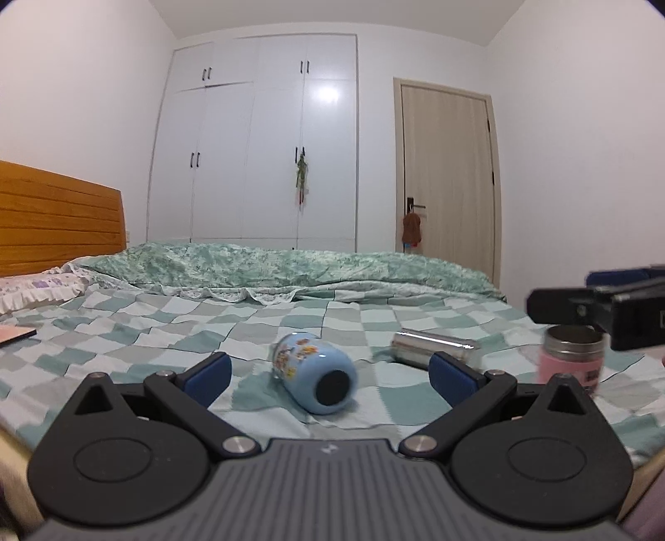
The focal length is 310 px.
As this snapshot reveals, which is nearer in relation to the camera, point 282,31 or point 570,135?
point 570,135

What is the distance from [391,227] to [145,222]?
1.95 metres

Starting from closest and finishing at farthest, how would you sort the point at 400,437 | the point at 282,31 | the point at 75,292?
the point at 400,437 < the point at 75,292 < the point at 282,31

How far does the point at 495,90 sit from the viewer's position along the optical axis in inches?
83.35

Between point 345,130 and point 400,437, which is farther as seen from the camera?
point 345,130

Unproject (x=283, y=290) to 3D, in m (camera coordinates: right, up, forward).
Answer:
(-0.164, -0.040, 1.040)

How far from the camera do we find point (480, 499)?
0.04 metres

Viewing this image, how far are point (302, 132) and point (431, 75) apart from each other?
1.25 meters

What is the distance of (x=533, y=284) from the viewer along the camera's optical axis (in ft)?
6.22

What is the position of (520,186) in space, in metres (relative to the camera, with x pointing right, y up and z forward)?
(1.450, 0.705, 1.998)

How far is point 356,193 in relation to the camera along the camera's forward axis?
2.22 meters

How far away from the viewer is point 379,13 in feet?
6.34

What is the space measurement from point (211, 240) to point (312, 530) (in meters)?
2.39

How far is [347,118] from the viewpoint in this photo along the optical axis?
216.8cm

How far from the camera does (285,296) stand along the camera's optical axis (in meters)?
1.02

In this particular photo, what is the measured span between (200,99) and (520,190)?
8.783 feet

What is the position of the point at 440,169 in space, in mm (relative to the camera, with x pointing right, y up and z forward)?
(852, 850, 2226)

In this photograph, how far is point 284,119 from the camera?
215.4cm

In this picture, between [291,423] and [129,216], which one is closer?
[291,423]

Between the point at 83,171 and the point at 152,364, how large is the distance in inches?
66.92

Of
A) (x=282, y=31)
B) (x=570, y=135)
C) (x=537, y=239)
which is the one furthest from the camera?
(x=282, y=31)

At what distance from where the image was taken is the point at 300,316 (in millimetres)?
793

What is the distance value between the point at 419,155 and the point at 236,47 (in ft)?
6.09
